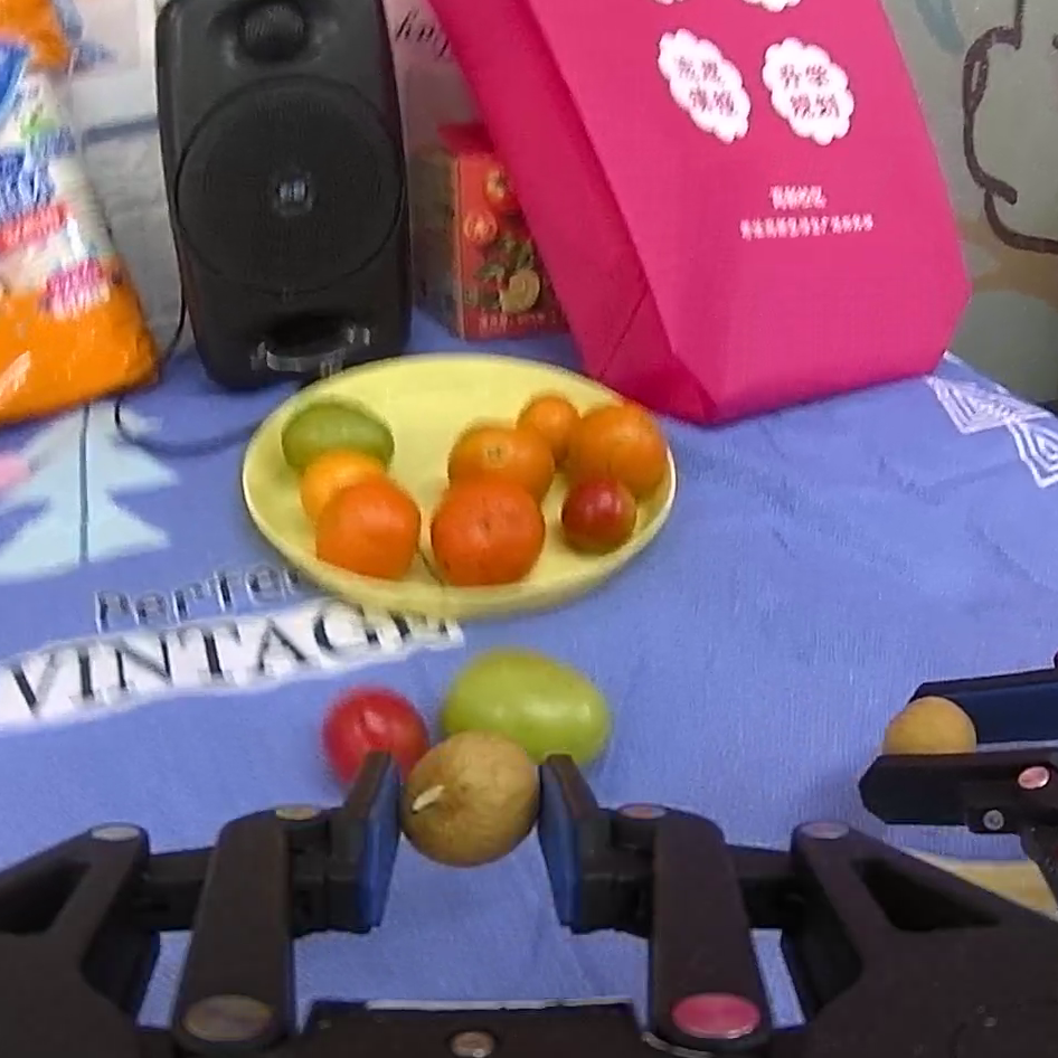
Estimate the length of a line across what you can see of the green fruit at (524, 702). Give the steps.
True span: about 4.5 cm
Opposite edges: (453, 681), (610, 729)
Span in the image = sqrt((610 - 453)^2 + (729 - 681)^2) = 164 px
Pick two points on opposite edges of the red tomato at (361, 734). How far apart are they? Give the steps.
True span: about 2.9 cm
Opposite edges: (323, 740), (425, 726)
Span in the image = sqrt((425 - 323)^2 + (740 - 726)^2) = 103 px
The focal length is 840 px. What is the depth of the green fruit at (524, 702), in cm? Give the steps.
Depth = focal length * true span / span in the image = 840 * 4.5 / 164 = 23.0 cm
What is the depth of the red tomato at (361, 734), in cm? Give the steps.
Depth = focal length * true span / span in the image = 840 * 2.9 / 103 = 23.7 cm
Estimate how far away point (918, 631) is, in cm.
28.0
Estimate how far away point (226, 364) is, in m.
0.428
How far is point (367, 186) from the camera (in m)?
0.397
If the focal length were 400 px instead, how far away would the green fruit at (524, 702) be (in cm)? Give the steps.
Depth = focal length * true span / span in the image = 400 * 4.5 / 164 = 11.0 cm
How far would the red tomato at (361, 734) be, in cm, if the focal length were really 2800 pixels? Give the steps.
Depth = focal length * true span / span in the image = 2800 * 2.9 / 103 = 78.8 cm
